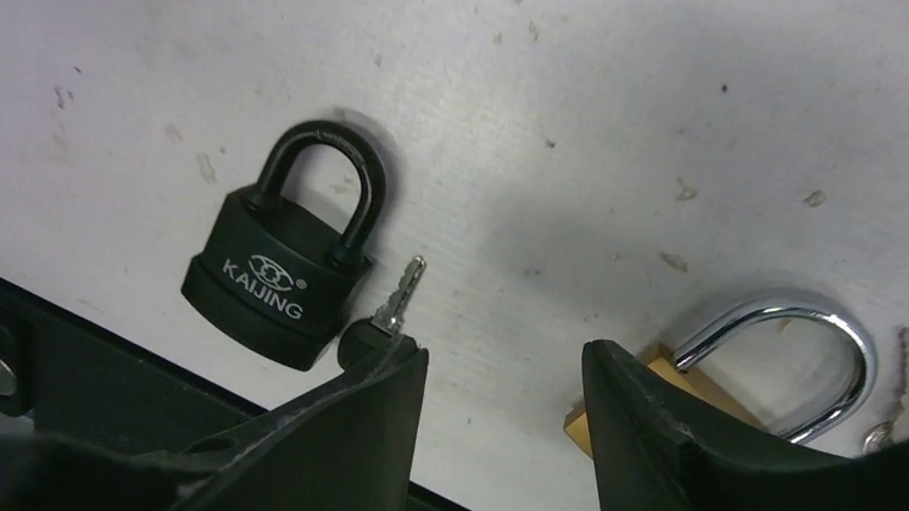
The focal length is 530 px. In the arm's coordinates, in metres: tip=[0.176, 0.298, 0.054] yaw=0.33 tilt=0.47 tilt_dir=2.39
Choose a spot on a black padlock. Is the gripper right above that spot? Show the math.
Black padlock: pixel (277, 271)
Spot straight below the gripper: (531, 273)
Gap right in the picture: about -0.084 m
Gap up in the picture: about 0.004 m
Picture right, in the arm's axes = (cos(yaw), sin(yaw)) = (cos(0.33), sin(0.33)) = (0.946, 0.324)
Picture up, in the arm's axes = (-sin(yaw), cos(yaw)) = (-0.324, 0.946)
Move = gap right * picture right + gap up * picture up = -0.084 * (0.946, 0.324) + 0.004 * (-0.324, 0.946) = (-0.081, -0.023) m
Goal = tip + move = (0.176, 0.298) + (-0.081, -0.023) = (0.095, 0.275) m
Length of the move = sqrt((-0.081)^2 + (-0.023)^2) = 0.084 m
Lined up (within 0.02 m)? 0.084 >= 0.02, so no
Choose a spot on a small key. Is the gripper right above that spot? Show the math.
Small key: pixel (369, 332)
Spot straight below the gripper: (531, 273)
Gap right in the picture: about -0.065 m
Gap up in the picture: about -0.032 m
Picture right, in the arm's axes = (cos(yaw), sin(yaw)) = (cos(0.33), sin(0.33)) = (0.946, 0.324)
Picture up, in the arm's axes = (-sin(yaw), cos(yaw)) = (-0.324, 0.946)
Move = gap right * picture right + gap up * picture up = -0.065 * (0.946, 0.324) + (-0.032) * (-0.324, 0.946) = (-0.051, -0.051) m
Goal = tip + move = (0.176, 0.298) + (-0.051, -0.051) = (0.125, 0.247) m
Length of the move = sqrt((-0.051)^2 + (-0.051)^2) = 0.072 m
Lined up (within 0.02 m)? 0.072 >= 0.02, so no
